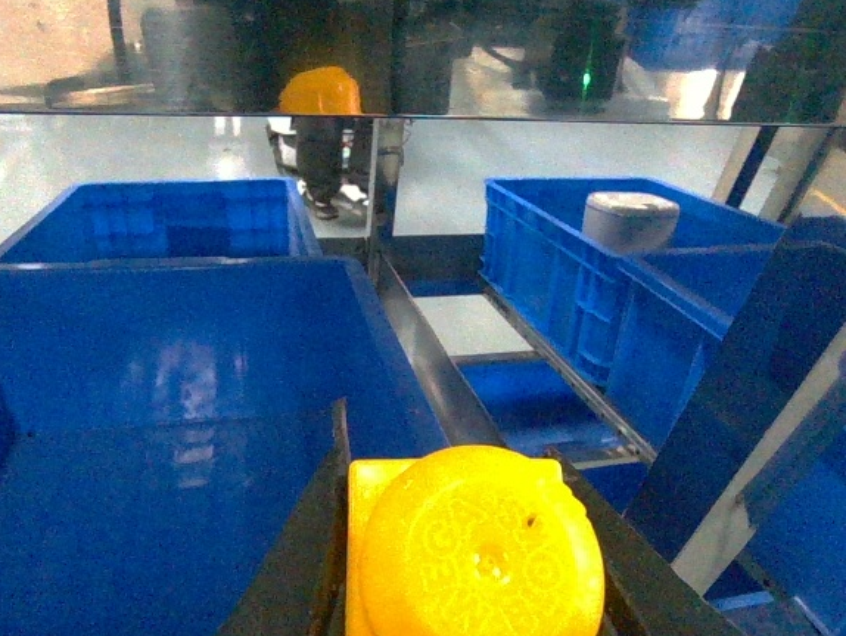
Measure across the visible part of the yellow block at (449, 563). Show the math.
Physical size ≈ 2.8 cm
Endpoints: (358, 563), (602, 563)
Apparent size = 602 - 358 = 244 px
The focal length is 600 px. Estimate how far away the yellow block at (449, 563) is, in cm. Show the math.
Distance from the camera = focal length × physical size / apparent size = 600 × 2.8 / 244 = 6.9 cm
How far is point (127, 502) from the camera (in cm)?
50.3
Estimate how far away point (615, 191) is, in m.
1.067
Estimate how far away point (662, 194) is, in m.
1.027
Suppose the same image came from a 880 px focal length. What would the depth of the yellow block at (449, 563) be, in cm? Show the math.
Distance from the camera = focal length × physical size / apparent size = 880 × 2.8 / 244 = 10.1 cm
